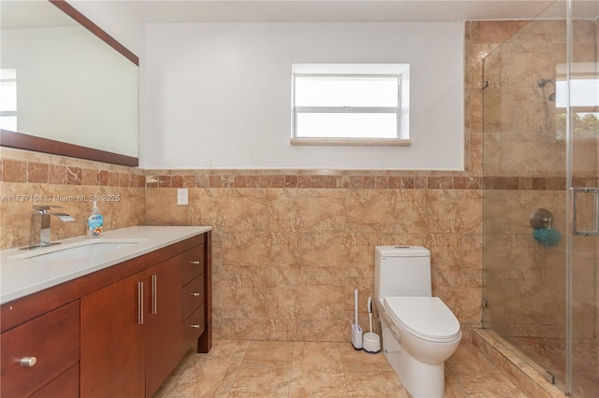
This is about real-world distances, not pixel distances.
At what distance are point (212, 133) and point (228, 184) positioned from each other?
0.41 meters

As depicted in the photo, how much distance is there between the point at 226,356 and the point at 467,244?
1.89 metres

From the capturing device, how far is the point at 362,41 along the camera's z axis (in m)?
2.27

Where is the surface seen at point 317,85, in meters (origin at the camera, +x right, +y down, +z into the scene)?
(0.15, -0.91, 2.44)

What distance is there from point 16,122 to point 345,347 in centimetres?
227

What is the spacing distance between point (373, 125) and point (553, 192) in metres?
1.23

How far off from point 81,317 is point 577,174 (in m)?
2.34

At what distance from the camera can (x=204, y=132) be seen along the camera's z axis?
90.5 inches

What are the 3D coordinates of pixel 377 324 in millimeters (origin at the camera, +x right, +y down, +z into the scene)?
(577, 929, 2242)

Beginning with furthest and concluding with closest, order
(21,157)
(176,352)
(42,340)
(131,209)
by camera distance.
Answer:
(131,209)
(176,352)
(21,157)
(42,340)

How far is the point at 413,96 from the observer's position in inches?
89.2

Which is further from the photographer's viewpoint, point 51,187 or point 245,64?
point 245,64

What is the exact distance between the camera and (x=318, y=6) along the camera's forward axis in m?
2.07

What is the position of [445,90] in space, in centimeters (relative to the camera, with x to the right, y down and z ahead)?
(109, -81, 226)

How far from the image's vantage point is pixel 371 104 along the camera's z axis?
243 centimetres

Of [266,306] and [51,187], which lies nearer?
[51,187]

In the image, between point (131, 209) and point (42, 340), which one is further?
point (131, 209)

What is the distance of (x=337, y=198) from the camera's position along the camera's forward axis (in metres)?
2.27

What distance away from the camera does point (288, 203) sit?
2.28 m

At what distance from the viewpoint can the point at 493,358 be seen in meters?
1.99

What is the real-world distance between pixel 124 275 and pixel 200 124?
1.41m

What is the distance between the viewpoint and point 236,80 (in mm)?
2289

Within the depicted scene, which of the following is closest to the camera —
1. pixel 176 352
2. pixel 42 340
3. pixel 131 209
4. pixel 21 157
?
pixel 42 340
